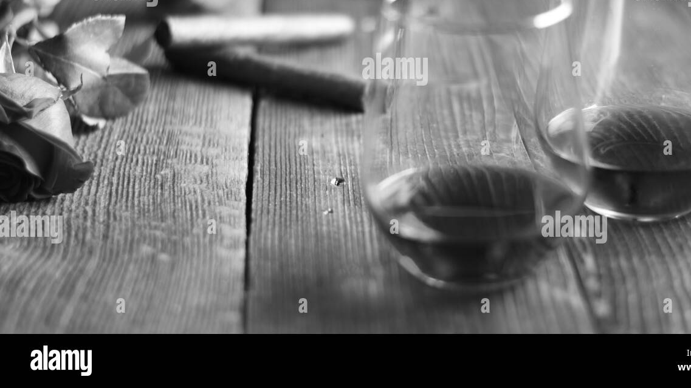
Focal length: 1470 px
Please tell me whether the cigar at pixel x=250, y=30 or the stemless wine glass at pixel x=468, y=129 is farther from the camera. The cigar
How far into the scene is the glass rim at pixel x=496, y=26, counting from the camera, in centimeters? ~50.5 cm
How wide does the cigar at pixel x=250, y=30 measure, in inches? ~0.5 in
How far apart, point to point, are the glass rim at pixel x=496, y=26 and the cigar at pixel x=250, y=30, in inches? ~11.3 in
